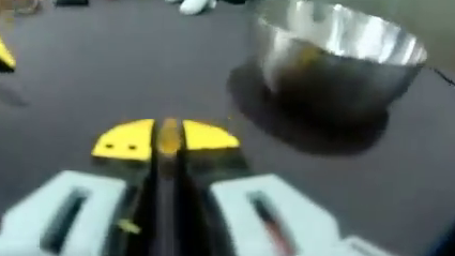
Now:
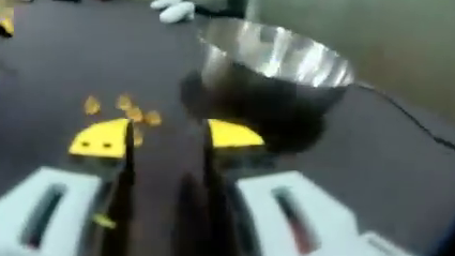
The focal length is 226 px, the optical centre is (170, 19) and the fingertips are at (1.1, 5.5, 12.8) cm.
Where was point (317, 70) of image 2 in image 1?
[382, 48]
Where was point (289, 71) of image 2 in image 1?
[351, 52]
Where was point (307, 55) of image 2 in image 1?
[366, 32]
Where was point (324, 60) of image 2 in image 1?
[386, 37]
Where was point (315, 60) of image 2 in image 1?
[377, 37]
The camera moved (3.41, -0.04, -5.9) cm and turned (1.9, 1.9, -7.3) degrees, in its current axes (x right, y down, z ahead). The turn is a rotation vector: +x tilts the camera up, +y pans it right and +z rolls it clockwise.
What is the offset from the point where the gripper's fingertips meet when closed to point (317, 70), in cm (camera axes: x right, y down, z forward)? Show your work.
Match in image 1: (382, 48)
Lens distortion: too large to triangulate
Estimated depth ~ 24.7 cm
Right of the camera ~ 19.4 cm
Down from the camera ~ 6.7 cm
From the fingertips = (right, down, depth) - fingertips = (19.4, 6.7, 24.7) - (1.1, 5.5, 12.8) = (18.3, 1.2, 11.9) cm
Is that point where the fingertips would close? no
